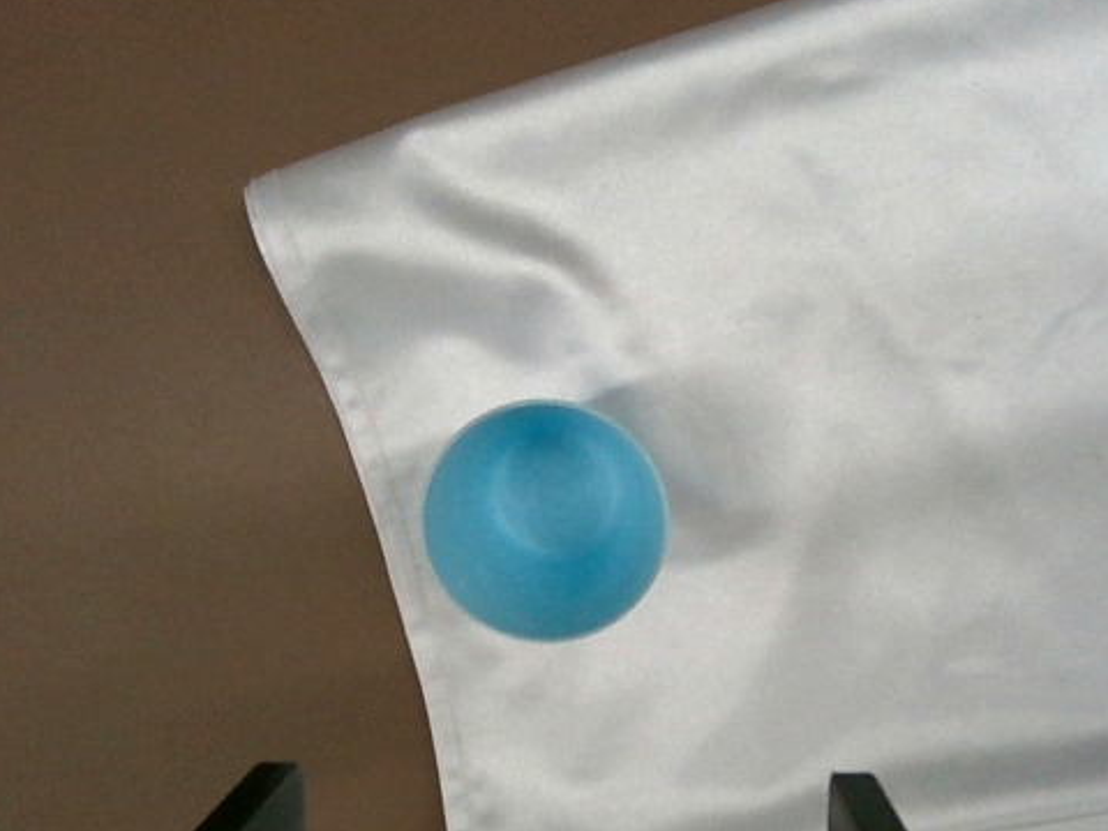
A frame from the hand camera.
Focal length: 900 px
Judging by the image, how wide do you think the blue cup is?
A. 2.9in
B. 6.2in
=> A.
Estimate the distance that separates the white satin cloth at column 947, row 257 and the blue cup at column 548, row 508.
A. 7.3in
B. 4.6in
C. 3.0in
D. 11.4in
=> A.
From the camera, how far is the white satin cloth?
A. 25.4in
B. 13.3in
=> B.
